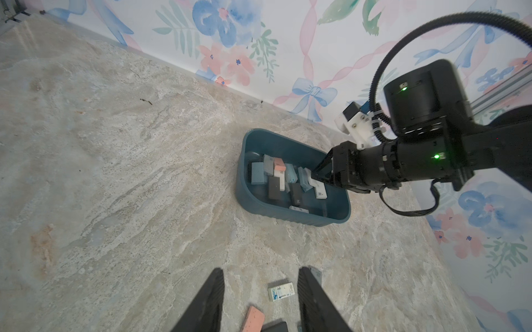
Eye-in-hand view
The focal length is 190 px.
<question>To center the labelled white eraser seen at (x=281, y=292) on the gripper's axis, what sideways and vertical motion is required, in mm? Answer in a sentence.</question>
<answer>The alignment correction needed for the labelled white eraser seen at (x=281, y=292) in the gripper frame is 31mm to the right and 210mm down.</answer>
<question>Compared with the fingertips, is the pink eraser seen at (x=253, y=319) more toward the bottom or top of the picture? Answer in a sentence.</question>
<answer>The pink eraser seen at (x=253, y=319) is closer to the bottom edge than the fingertips.</answer>
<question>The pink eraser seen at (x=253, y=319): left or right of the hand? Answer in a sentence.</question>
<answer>The lateral correction needed for the pink eraser seen at (x=253, y=319) is to the left.</answer>
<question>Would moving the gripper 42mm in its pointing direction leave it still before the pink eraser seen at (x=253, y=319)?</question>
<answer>yes</answer>
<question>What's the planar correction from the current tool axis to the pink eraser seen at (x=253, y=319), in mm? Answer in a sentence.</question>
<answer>Aligning the claw with the pink eraser seen at (x=253, y=319) in the gripper's own frame takes 13mm to the left and 208mm down.</answer>
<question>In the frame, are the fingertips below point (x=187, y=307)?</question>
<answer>No.</answer>
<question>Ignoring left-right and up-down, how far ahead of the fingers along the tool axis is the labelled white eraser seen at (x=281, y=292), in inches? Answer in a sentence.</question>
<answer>In the gripper's forward direction, the gap from the tips to the labelled white eraser seen at (x=281, y=292) measures 4.7in.</answer>
